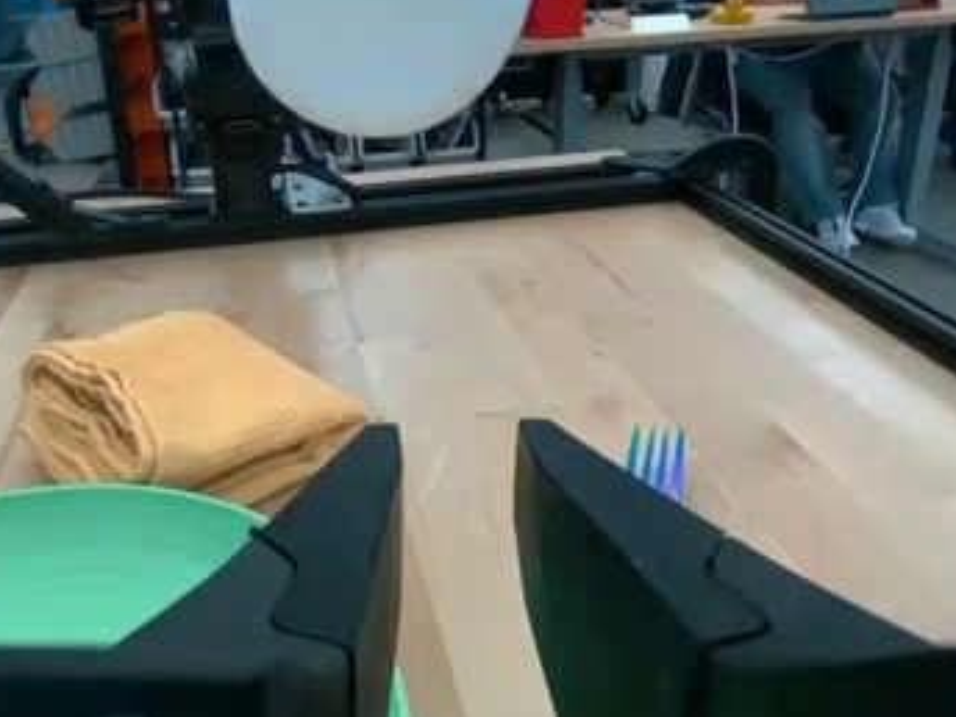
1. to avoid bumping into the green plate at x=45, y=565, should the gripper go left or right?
right
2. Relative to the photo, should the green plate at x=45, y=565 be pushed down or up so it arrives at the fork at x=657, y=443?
up
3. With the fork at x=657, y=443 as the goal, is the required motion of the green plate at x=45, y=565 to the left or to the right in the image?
right
